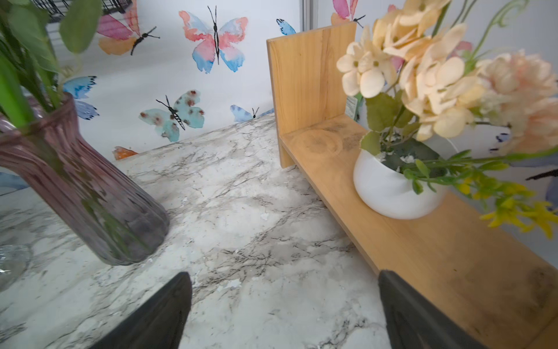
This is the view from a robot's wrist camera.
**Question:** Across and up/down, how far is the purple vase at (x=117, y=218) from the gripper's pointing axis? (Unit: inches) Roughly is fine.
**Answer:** The gripper should go 9 in to the left and 3 in down.

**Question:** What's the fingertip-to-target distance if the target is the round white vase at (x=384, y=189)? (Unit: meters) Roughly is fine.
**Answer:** approx 0.16 m

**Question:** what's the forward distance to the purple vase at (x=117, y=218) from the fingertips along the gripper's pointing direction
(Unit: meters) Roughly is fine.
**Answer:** Still 0.14 m.

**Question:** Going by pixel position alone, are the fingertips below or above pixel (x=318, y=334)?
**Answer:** The fingertips appear above pixel (x=318, y=334) in the shot.

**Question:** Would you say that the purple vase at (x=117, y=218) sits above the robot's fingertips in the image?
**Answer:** Yes.

